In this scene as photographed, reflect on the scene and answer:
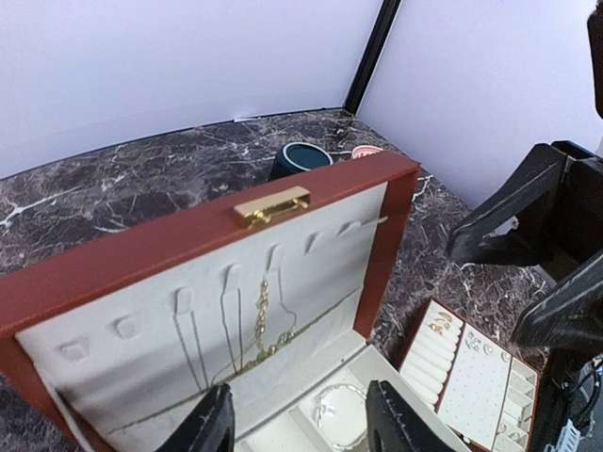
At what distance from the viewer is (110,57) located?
0.392m

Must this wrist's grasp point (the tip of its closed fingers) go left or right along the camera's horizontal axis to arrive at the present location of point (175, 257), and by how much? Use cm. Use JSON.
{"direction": "left", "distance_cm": 4.1}

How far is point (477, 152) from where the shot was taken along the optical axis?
0.640 m

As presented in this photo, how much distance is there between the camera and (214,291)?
0.145 metres

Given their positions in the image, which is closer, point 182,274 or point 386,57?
point 182,274

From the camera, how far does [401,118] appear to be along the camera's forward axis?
76.7 cm

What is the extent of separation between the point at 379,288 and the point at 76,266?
21.7 centimetres

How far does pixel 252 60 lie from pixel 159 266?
58.0 cm

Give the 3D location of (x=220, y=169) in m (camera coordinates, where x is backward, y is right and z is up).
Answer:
(-0.491, -0.113, 0.090)

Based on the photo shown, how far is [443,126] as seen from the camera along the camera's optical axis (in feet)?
2.255

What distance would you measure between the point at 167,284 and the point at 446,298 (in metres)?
0.409

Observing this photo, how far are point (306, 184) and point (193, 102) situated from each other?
0.497m

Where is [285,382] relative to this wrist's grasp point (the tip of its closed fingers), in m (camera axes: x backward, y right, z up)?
(-0.140, -0.009, -0.067)

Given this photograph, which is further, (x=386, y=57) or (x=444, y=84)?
(x=386, y=57)

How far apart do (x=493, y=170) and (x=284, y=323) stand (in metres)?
0.648

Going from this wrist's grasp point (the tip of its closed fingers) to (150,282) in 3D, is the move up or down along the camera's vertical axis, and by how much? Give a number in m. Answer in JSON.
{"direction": "up", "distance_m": 0.033}

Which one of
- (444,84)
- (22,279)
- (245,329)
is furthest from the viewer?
(444,84)

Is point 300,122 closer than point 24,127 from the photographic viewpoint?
No

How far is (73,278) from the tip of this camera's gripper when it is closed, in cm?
8.3

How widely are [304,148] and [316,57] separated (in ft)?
1.188

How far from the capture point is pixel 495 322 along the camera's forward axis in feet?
1.344

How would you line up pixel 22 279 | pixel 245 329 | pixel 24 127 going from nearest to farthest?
1. pixel 22 279
2. pixel 245 329
3. pixel 24 127

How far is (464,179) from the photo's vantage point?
0.686m

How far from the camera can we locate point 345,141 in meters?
0.666

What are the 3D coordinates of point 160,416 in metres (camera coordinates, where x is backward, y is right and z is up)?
(-0.159, -0.079, -0.112)

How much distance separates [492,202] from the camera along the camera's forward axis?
122 millimetres

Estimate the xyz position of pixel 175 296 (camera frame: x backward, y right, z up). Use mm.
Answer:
(-130, -50, -29)
